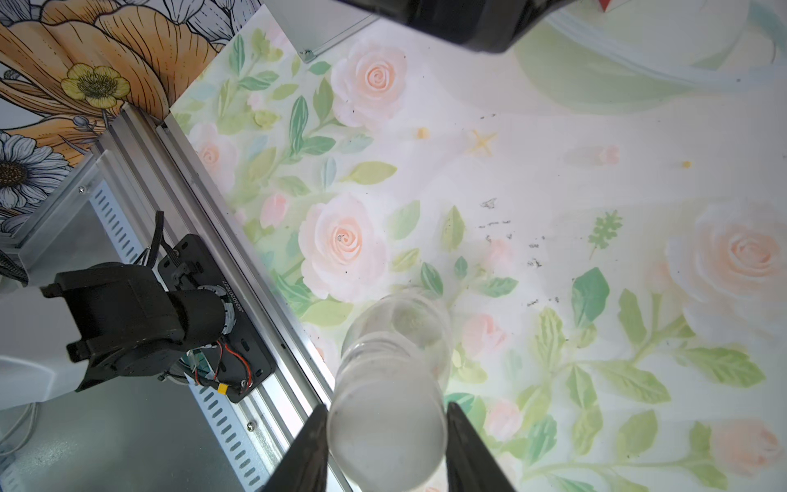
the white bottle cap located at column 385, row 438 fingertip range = 1 cm
